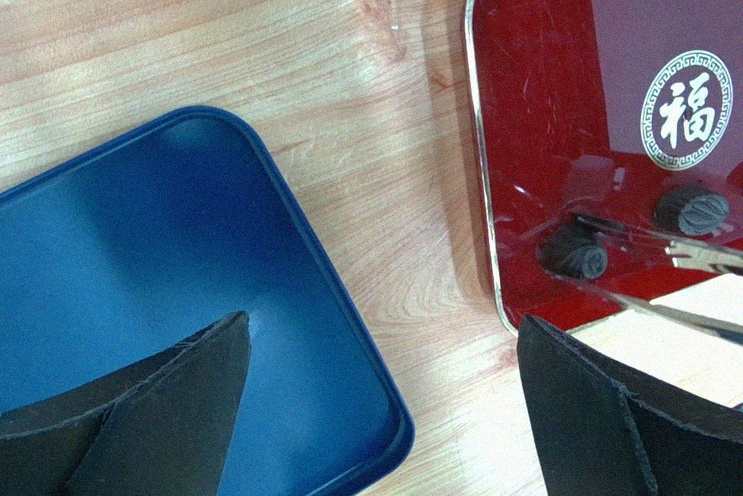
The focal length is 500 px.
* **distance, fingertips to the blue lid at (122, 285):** 10.7 cm.
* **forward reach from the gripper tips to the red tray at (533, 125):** 10.4 cm.
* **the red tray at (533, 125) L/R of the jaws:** Right.
